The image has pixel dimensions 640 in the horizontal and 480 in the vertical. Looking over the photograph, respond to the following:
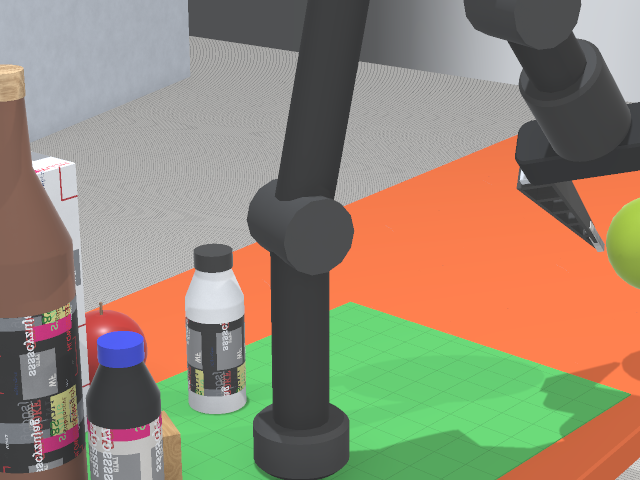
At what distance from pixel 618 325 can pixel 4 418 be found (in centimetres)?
59.2

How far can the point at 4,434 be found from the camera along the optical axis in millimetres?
888

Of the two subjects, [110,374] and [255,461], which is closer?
[110,374]

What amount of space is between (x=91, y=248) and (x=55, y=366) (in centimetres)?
307.6

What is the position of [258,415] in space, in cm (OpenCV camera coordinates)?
(-4.4, 12.7, 98.8)

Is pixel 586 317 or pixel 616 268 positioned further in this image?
pixel 586 317

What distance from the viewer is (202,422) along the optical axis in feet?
3.46

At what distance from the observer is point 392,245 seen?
1.44 meters

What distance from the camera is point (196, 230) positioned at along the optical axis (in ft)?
13.36

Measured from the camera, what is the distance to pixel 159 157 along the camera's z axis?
4830mm

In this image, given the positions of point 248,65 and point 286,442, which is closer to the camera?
point 286,442

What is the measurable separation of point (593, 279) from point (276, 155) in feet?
11.63

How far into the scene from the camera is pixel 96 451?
889 millimetres

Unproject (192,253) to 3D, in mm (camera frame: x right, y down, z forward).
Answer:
(-362, 38, 3879)

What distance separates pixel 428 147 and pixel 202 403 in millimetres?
3938

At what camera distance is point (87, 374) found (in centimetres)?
102.6

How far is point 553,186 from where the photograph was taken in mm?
1038
